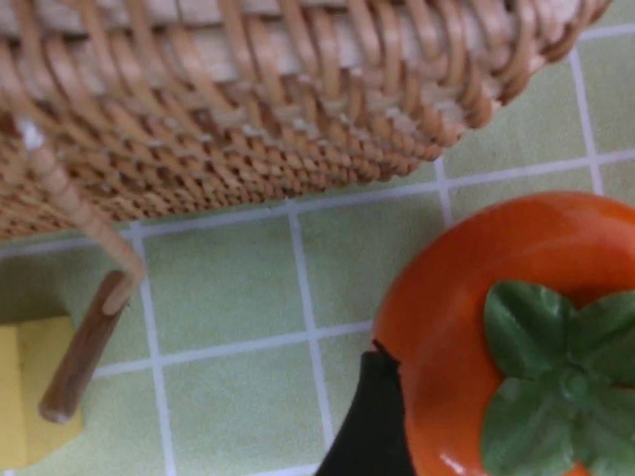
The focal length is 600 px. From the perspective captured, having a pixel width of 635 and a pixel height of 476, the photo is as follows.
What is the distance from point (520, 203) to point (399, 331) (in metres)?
0.039

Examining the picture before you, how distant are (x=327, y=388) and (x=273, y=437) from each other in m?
0.022

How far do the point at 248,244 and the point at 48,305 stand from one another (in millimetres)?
62

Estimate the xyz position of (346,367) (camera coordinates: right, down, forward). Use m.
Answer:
(0.009, 0.040, 0.182)

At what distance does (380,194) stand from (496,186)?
37mm

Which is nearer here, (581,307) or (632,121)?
(581,307)

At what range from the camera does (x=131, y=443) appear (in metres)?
0.177

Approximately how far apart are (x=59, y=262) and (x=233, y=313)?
5.4 centimetres

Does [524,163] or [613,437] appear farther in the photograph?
[524,163]

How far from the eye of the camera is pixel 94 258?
182 mm

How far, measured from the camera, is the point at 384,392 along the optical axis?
96 mm

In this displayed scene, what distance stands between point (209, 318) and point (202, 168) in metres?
0.083

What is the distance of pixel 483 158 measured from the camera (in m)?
0.191

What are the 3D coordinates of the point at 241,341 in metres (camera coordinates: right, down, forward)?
(-0.023, 0.032, 0.182)

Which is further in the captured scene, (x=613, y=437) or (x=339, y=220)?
(x=339, y=220)

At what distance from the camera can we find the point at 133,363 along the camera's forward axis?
0.589ft

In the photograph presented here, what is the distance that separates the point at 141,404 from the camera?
0.585 ft

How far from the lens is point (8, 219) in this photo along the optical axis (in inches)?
5.38

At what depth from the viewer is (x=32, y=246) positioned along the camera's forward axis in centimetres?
18.1

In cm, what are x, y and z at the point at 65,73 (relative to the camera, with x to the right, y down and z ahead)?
(-2.7, -1.8, 6.5)

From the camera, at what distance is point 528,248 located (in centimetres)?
12.6
